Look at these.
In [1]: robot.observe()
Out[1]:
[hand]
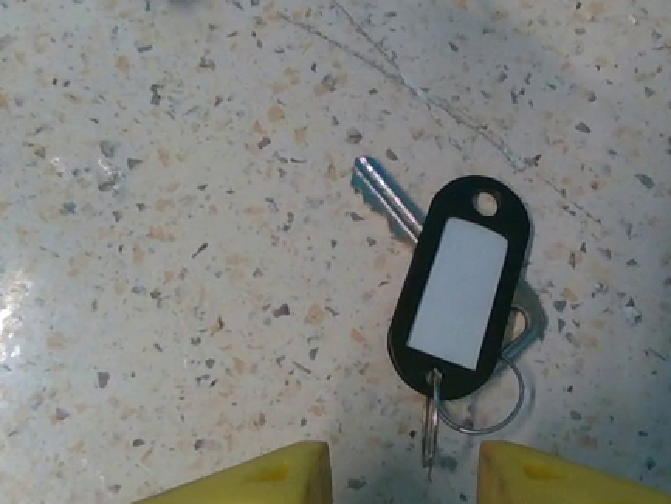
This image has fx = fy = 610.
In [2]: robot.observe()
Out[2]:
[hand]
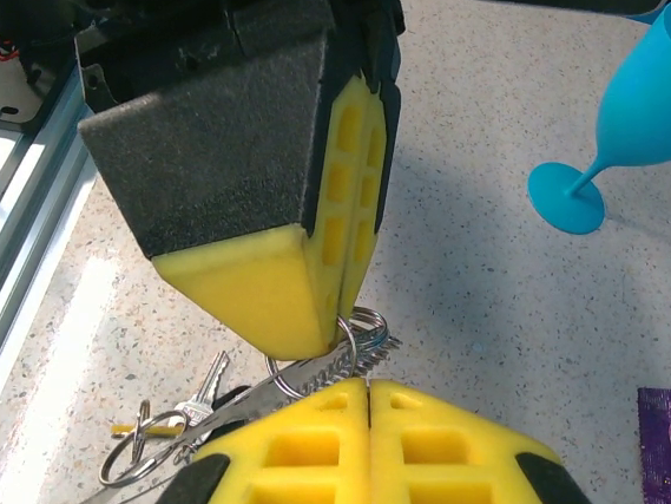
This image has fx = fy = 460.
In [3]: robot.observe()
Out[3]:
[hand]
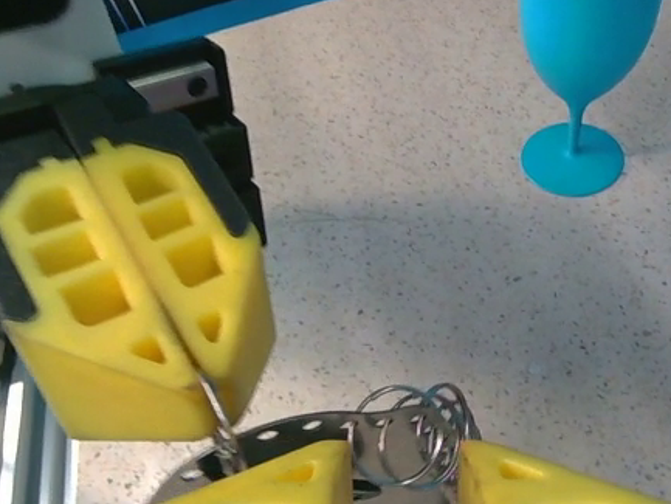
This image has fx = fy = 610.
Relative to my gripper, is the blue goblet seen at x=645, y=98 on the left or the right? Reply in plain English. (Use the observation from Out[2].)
Right, no doubt.
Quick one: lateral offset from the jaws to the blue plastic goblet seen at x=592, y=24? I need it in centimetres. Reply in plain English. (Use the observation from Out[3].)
For the blue plastic goblet seen at x=592, y=24: 10.1 cm to the right.
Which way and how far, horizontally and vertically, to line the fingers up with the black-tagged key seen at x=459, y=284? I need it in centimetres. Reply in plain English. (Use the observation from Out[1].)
Approximately 1.2 cm to the right and 0.9 cm up.
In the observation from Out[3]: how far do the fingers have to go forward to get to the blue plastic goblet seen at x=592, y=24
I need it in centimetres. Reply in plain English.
26.9 cm more.
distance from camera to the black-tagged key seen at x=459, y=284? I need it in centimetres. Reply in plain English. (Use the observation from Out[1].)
The camera is 12.6 cm from the black-tagged key seen at x=459, y=284.
